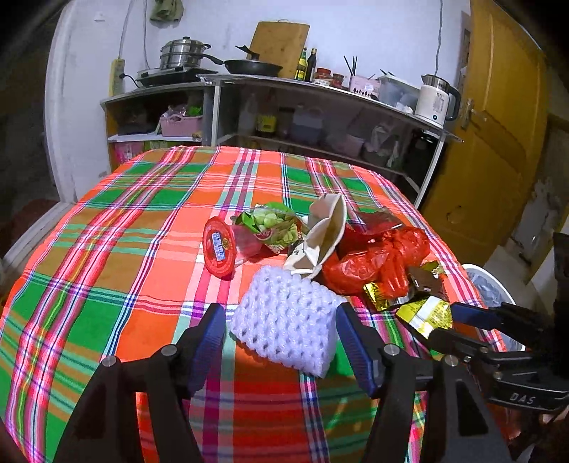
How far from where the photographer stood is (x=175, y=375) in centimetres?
6.2

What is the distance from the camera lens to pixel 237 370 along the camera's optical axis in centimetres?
12.0

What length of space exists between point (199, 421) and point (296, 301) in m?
0.093

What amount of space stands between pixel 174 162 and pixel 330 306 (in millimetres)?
386

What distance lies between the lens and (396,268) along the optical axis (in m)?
0.164

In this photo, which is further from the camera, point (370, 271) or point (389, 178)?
point (389, 178)

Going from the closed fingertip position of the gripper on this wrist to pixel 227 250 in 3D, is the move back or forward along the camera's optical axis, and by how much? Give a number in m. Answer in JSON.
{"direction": "forward", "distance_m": 0.030}

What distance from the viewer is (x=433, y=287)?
163mm

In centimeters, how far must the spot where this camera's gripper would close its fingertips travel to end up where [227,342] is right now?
4.6

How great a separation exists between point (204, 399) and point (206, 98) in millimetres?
995

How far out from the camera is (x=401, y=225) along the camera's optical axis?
8.14 inches

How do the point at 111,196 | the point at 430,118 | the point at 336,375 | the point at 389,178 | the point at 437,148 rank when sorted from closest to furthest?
the point at 336,375 < the point at 111,196 < the point at 430,118 < the point at 437,148 < the point at 389,178

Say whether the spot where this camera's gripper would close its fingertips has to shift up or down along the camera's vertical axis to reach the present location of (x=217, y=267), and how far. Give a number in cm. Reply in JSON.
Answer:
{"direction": "up", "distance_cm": 2.0}

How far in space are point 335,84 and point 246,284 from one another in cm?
119.2

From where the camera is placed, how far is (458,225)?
3.293 feet

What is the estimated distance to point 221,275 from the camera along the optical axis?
0.172 m

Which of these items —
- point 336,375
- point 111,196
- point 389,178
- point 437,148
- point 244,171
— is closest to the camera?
point 336,375

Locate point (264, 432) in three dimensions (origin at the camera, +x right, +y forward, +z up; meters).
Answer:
(-0.010, 0.090, -0.103)

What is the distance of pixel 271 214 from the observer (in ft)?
0.513

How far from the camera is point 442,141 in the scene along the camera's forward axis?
0.678 meters

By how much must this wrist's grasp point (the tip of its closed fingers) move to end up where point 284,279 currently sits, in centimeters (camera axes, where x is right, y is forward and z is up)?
(0.2, -0.1, 1.7)

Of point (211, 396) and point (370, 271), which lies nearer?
point (211, 396)

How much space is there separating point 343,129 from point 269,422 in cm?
132.6

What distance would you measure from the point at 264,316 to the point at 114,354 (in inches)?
4.30

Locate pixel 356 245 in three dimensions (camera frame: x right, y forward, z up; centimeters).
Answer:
(6.3, 17.8, 0.3)

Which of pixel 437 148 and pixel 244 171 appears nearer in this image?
pixel 244 171

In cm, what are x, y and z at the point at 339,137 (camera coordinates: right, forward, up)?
(31.2, 104.4, 60.3)
